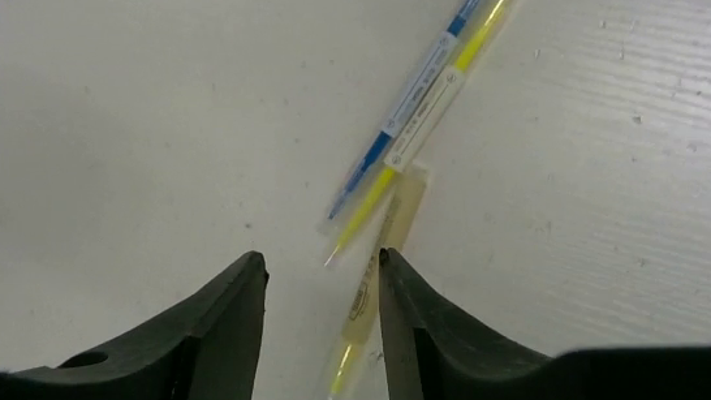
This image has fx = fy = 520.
With a dark bar growing down from the image's top, would the yellow pen at [473, 48] stay uncovered longer than the blue pen at [406, 112]? -> no
As the wrist camera sees it, which direction, right or left, takes the gripper away from contact with the yellow pen at [473, 48]? -> left
Drag the yellow pen at [473, 48] horizontally toward the nearest side edge of the frame. Which of its sides is at the front, left or right? -> right
If the image were displayed upside down on a monitor, which of the blue pen at [406, 112] or the yellow pen at [473, 48] would a viewer see further up the screen? -> the blue pen
